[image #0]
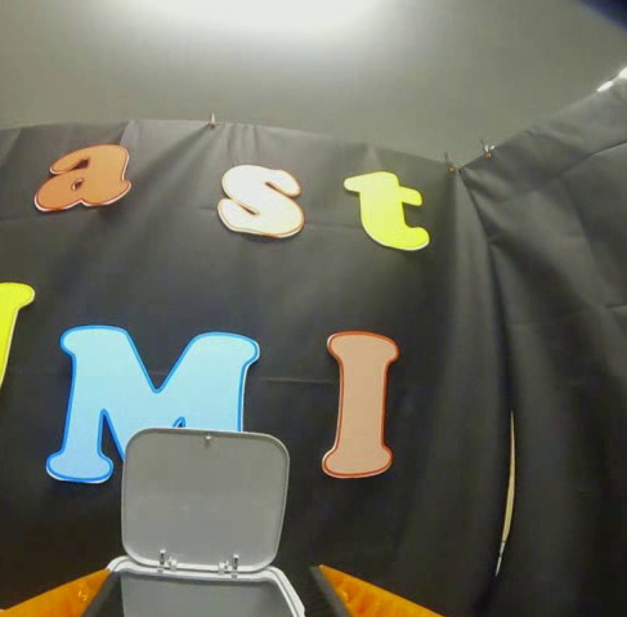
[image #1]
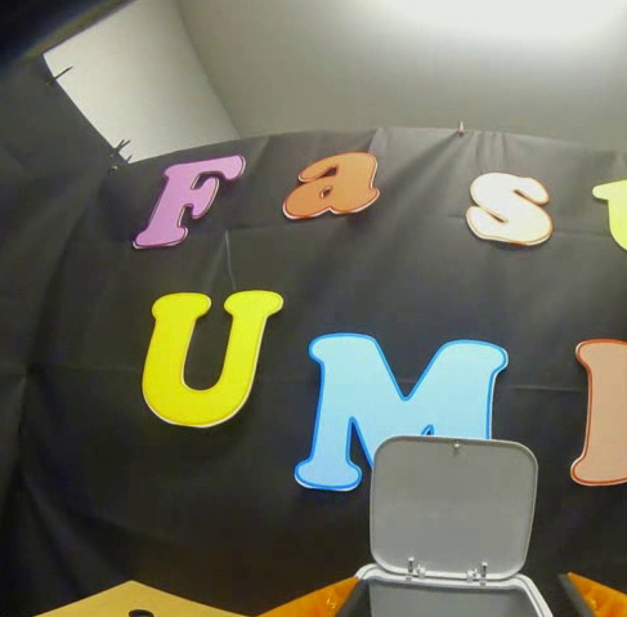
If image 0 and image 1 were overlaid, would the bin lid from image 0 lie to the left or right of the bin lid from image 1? Left
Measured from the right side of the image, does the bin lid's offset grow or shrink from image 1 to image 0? Grow
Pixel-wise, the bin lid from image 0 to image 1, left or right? Right
